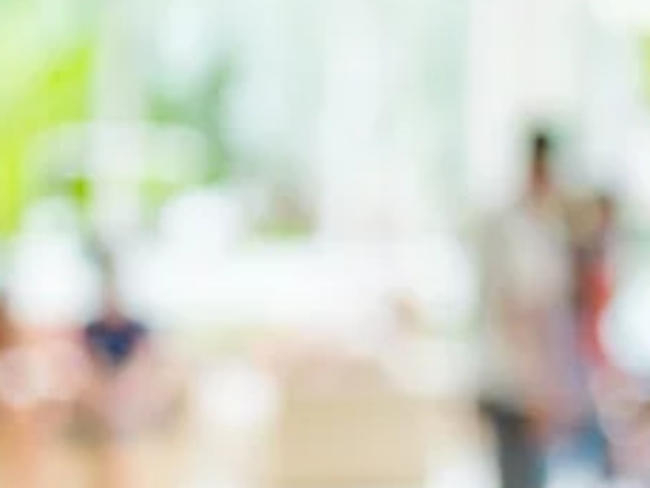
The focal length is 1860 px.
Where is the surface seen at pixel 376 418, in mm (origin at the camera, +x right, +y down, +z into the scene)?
(200, 682, 7248)

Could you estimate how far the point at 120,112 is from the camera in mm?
11435

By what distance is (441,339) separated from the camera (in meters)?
9.96

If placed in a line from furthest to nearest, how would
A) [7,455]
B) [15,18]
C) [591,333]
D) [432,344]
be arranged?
1. [15,18]
2. [432,344]
3. [7,455]
4. [591,333]

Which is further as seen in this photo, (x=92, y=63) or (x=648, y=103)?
(x=92, y=63)

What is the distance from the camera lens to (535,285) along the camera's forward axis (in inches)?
208

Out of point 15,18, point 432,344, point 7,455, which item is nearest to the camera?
point 7,455

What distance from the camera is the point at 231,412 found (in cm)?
846

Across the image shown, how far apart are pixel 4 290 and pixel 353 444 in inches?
57.8

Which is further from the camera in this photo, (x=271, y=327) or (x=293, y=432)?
(x=271, y=327)

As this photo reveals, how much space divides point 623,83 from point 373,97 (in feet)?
12.4

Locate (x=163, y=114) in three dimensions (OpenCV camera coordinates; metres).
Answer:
(-0.99, -0.79, 11.42)

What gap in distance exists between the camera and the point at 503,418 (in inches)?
211

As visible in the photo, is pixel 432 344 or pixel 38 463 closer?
pixel 38 463

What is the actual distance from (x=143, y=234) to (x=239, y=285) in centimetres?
70

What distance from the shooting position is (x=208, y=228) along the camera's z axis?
11.2 meters

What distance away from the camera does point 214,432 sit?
26.4 feet

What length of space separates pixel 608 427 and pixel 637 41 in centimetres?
249

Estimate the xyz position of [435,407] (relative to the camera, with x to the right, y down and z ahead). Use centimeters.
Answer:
(47, 69, 778)

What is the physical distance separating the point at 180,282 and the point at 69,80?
146 cm

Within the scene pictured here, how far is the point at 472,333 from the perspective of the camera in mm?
5508

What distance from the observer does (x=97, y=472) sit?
6.83m

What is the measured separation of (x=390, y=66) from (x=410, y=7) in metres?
0.38
